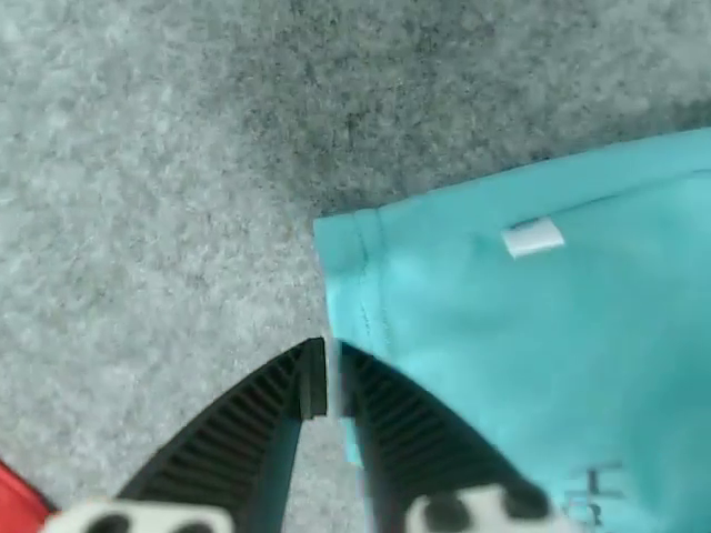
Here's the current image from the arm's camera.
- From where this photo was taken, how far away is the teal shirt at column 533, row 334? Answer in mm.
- 147 mm, roughly.
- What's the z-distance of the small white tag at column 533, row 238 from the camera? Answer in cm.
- Approximately 14.1 cm.
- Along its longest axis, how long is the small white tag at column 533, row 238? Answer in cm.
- It's 1.5 cm long.
